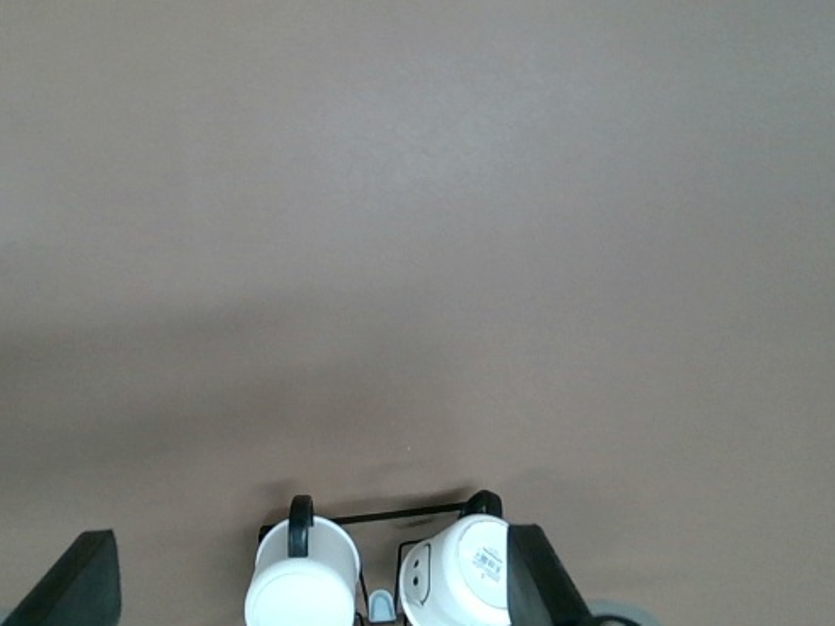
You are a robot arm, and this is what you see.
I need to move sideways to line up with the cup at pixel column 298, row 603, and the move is 3.2 centimeters left.
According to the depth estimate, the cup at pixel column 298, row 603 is 49.9 centimeters from the camera.
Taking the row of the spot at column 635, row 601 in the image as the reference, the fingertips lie above it.
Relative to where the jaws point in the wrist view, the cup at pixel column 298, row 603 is 21.0 centimeters down.
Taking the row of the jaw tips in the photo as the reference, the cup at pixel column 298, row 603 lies below it.
